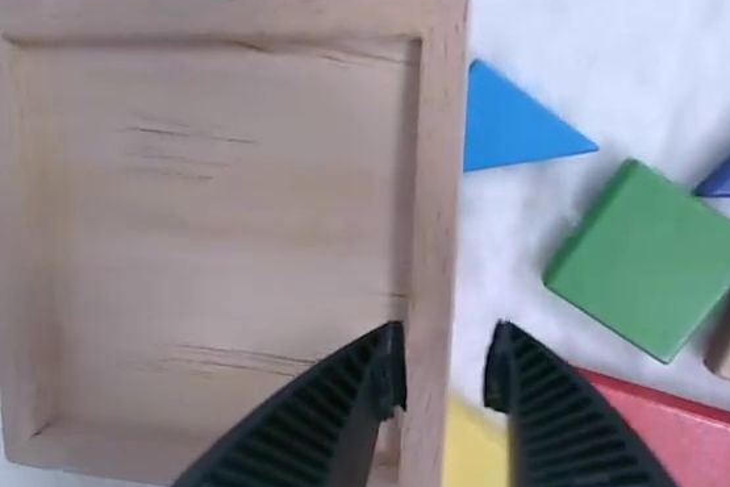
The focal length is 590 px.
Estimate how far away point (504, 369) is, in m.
0.112
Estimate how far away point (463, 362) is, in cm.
15.4
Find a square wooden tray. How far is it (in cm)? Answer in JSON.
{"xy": [232, 163], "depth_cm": 14.5}
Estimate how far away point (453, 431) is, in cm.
15.0
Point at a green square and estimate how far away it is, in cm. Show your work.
Pixel: (653, 258)
Opposite edges: (584, 218), (715, 303)
Apparent size = √((715 - 584)² + (303 - 218)²) = 156 px
Real size ≈ 3.6 cm
Depth = focal length × real size / apparent size = 590 × 3.6 / 156 = 13.6 cm
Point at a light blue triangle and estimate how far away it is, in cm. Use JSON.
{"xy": [513, 130], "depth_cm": 13.4}
